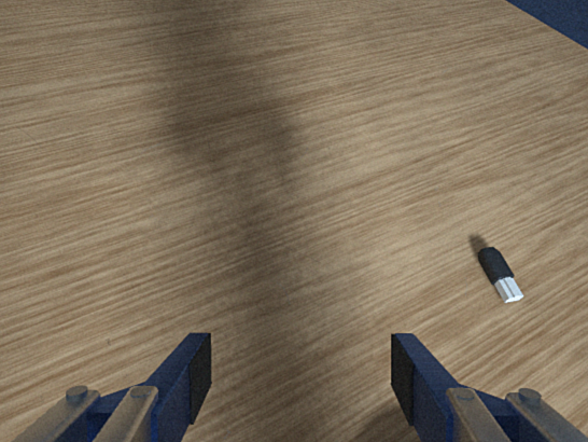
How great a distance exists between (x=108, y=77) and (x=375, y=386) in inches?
15.24

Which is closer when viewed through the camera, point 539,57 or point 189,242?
point 189,242

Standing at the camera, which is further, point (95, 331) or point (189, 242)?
point (189, 242)

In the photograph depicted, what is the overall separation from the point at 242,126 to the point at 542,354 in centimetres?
30.3

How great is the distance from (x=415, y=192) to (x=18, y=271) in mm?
311

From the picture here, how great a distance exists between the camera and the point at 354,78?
0.43 meters

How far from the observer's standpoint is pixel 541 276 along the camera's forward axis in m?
0.30

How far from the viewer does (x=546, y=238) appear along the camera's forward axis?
0.32 meters

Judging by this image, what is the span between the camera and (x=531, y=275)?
0.975 feet

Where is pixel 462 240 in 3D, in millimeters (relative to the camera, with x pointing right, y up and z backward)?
(137, -16, -311)

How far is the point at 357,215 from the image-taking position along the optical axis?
317mm

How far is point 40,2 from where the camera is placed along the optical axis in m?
0.47

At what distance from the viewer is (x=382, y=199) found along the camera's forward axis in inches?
12.97

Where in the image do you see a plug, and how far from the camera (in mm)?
(499, 274), 280 mm

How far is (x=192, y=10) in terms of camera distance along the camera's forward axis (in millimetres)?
496

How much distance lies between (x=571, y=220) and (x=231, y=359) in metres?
0.31

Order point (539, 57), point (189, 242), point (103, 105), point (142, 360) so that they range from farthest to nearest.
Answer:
point (539, 57)
point (103, 105)
point (189, 242)
point (142, 360)

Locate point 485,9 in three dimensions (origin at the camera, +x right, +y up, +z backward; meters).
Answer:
(0.294, 0.326, -0.574)
